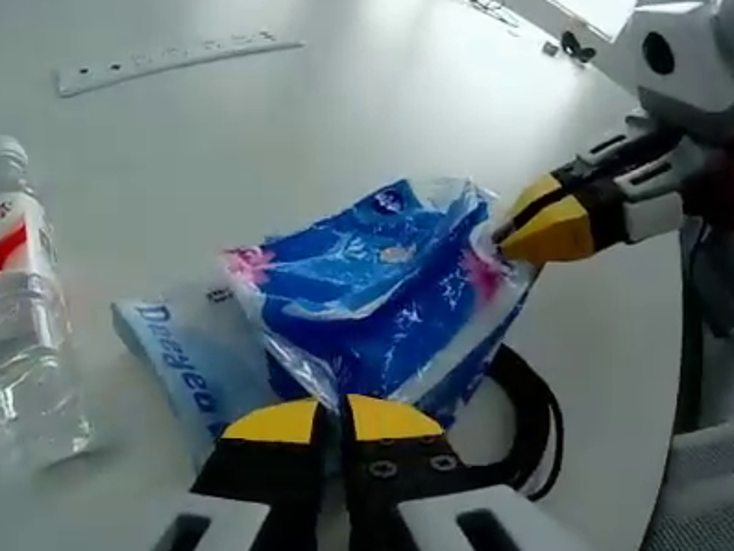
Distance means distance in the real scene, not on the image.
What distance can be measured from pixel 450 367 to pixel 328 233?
8.0cm

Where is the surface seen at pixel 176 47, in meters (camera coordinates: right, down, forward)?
(-0.199, -0.237, 0.321)

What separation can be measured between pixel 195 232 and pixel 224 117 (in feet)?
0.402

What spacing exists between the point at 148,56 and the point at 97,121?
0.123 m

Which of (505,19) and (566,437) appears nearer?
(566,437)

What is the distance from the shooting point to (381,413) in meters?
0.104

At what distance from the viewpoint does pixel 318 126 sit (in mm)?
309

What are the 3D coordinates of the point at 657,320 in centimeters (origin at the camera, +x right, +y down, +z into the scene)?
(30.8, 5.8, 32.7)

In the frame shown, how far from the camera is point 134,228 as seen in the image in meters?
0.194

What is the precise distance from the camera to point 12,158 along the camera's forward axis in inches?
5.61

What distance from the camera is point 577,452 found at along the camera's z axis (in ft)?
0.683

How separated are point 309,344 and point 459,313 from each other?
2.58 inches

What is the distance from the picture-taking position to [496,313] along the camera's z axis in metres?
0.168

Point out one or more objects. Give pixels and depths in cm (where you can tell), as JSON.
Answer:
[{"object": "white round table", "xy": [287, 139], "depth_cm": 28.5}, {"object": "flat pale-blue pack", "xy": [176, 352], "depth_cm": 14.0}, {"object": "clear water bottle", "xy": [10, 296]}, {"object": "white power strip", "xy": [167, 61], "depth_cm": 30.0}, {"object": "blue tissue pack", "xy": [378, 285], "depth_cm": 15.1}]

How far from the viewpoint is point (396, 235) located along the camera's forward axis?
17.8 cm

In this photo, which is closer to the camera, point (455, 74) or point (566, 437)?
point (566, 437)

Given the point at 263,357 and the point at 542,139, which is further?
the point at 542,139

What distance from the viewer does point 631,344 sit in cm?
28.8
